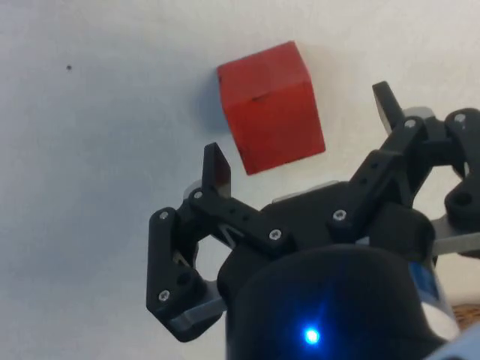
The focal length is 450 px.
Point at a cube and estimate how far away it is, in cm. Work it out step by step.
Location: (270, 104)
Edge pixels: (253, 54), (289, 162)
Size in pixels = √((289 − 253)² + (162 − 54)²) = 114 px
True size ≈ 6.6 cm
Depth = focal length × true size ÷ size in pixels = 450 × 6.6 ÷ 114 = 26.1 cm
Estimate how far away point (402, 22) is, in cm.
27.0
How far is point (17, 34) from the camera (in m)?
0.254
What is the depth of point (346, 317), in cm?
10.3
